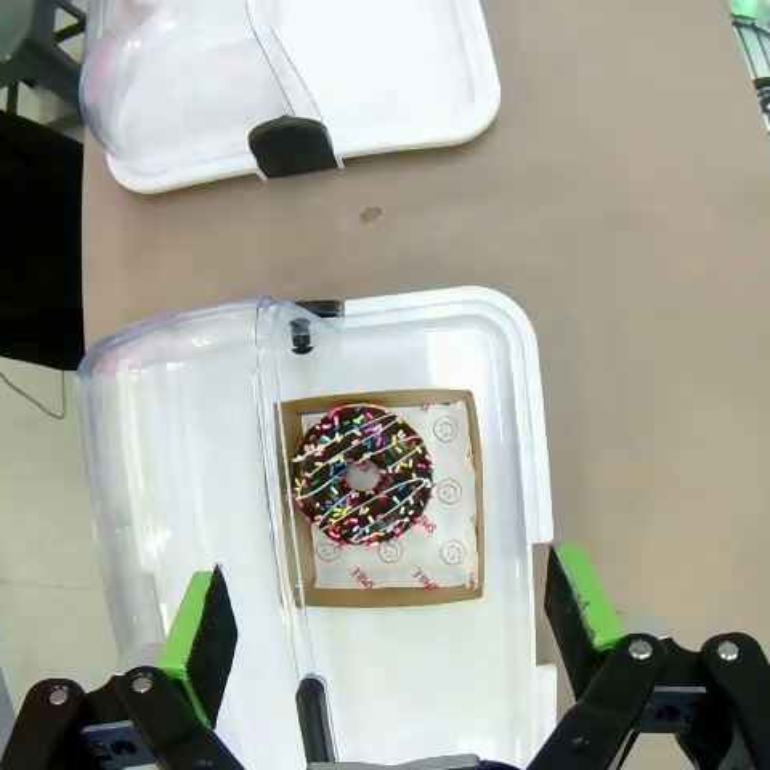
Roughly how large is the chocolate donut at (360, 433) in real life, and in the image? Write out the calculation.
Physical size: about 9.2 cm
Opposite edges: (362, 405), (362, 543)
Size in pixels = 543 - 405 = 138 px
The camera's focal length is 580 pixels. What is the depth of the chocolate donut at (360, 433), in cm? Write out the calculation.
Depth = focal length * physical size / size in pixels = 580 * 9.2 / 138 = 38.7 cm
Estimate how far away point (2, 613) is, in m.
1.42
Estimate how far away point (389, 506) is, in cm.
37.1
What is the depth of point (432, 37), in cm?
39.8
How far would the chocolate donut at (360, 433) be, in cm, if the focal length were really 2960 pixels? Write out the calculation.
Depth = focal length * physical size / size in pixels = 2960 * 9.2 / 138 = 197.3 cm
